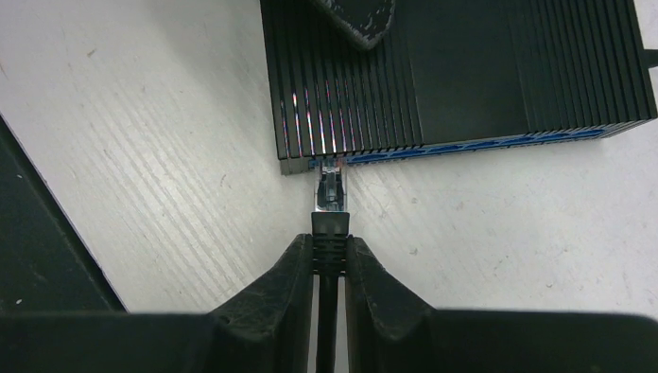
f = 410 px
**the spot near 469,53 or the point at 493,309 nearer to camera**
the spot near 469,53

**Where along the depth axis is the smooth table near 526,252, counting from the camera? Roughly is fine.**
about 169 mm

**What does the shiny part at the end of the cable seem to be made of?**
Shiny metal

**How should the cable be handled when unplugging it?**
Hold it by the connector and pull it straight out rather than tugging on the cord.

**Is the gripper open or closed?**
The gripper is closed around the cable's connector.

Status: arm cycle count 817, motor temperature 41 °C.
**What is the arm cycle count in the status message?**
817 cycles

